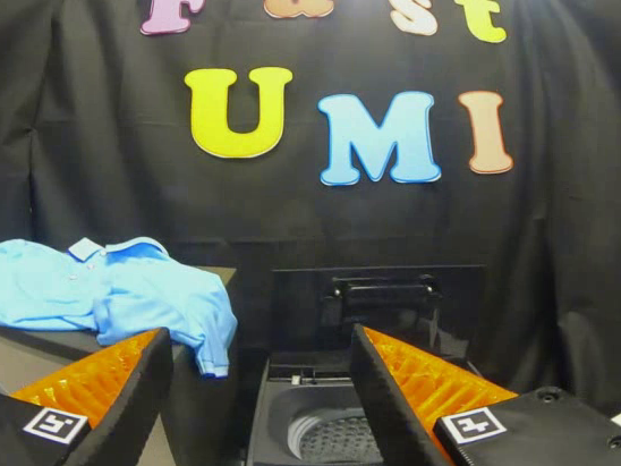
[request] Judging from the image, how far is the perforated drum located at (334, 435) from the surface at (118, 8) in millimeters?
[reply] 1435 millimeters
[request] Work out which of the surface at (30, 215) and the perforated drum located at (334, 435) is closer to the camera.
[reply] The perforated drum located at (334, 435)
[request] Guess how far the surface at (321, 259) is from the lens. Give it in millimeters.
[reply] 1094 millimeters
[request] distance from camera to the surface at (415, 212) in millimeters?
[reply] 1052 millimeters
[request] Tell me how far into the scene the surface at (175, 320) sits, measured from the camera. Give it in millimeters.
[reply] 296 millimeters
